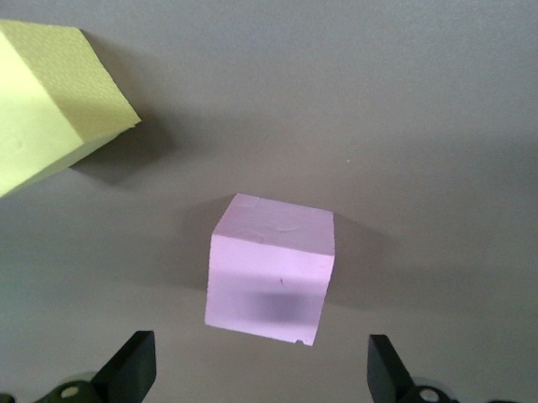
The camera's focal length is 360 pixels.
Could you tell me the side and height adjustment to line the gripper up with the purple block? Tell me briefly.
The move is 0.5 cm right and 4.6 cm up.
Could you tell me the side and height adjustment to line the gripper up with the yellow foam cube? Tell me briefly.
The move is 9.1 cm left and 11.0 cm up.
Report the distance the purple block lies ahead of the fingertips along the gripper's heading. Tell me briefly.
1.4 cm or so.
